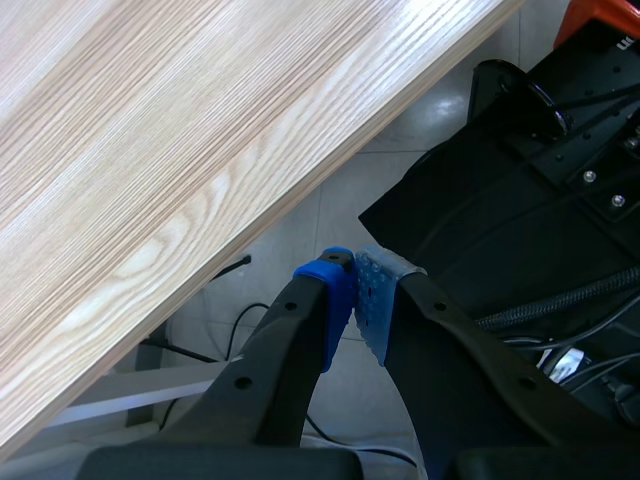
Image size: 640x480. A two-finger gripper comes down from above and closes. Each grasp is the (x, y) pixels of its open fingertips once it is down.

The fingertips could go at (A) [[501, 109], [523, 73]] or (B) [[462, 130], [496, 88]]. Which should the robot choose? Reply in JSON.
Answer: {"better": "A", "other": "finger_hits_object"}

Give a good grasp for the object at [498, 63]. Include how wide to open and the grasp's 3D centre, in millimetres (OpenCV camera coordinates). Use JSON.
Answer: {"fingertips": [[498, 116], [535, 71]], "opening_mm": 55, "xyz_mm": [188, -149, 377]}

